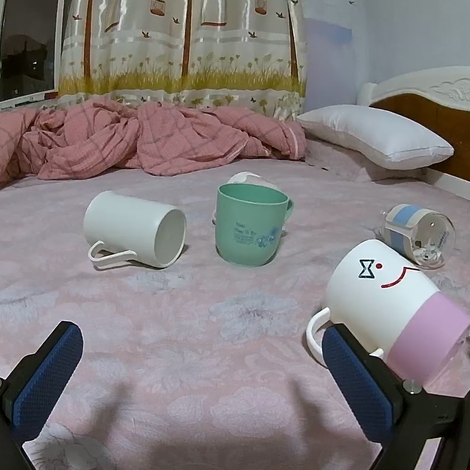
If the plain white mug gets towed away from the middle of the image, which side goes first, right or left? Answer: Left
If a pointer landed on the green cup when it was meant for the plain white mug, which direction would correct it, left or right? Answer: Left
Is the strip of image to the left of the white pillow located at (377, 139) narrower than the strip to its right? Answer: No
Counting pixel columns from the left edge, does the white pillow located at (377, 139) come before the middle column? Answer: No
